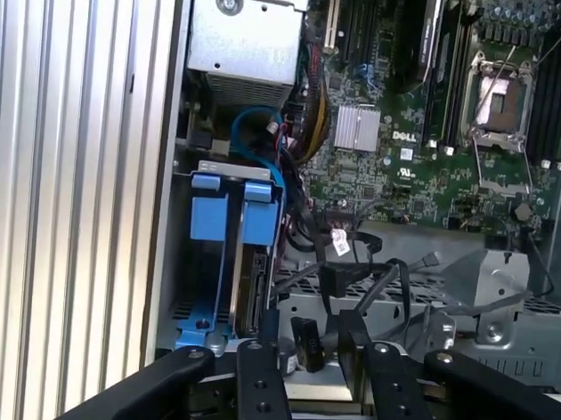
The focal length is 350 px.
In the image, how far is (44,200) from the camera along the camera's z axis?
354 millimetres

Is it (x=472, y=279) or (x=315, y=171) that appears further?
(x=315, y=171)

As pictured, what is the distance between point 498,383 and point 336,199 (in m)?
0.277

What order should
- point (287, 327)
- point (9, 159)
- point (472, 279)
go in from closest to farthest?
point (287, 327) → point (472, 279) → point (9, 159)

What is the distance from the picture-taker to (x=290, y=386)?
0.713ft

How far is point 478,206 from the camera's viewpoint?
38.7 cm

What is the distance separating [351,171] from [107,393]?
313 millimetres

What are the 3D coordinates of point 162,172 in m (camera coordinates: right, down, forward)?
(-0.067, -0.022, 0.202)

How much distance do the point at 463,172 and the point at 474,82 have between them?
0.314 ft

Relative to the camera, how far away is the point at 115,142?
14.19 inches

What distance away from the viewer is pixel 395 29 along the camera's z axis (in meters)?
0.357

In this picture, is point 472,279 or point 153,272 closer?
point 153,272

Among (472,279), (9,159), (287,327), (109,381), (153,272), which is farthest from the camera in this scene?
(109,381)

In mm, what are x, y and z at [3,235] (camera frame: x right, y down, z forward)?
(-280, 26, 352)

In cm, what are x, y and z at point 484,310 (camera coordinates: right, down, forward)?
(15.4, 7.6, 26.2)

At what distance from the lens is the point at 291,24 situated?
8.12 inches

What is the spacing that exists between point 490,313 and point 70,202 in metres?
0.416

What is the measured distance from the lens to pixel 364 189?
0.367 meters

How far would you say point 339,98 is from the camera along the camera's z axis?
1.167ft

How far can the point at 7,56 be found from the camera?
1.114 feet

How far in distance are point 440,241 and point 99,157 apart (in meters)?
0.378

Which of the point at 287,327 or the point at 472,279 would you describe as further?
the point at 472,279

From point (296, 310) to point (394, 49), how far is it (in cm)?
27.5
